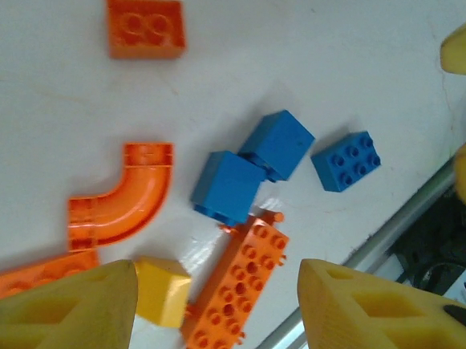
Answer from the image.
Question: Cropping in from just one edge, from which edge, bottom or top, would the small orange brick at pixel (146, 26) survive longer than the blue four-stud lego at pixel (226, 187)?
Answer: bottom

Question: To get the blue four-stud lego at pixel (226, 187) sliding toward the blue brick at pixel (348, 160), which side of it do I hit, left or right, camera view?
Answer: left

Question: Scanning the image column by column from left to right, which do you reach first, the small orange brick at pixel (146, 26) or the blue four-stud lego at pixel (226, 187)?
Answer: the small orange brick

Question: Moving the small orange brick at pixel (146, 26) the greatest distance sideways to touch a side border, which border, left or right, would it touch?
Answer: right

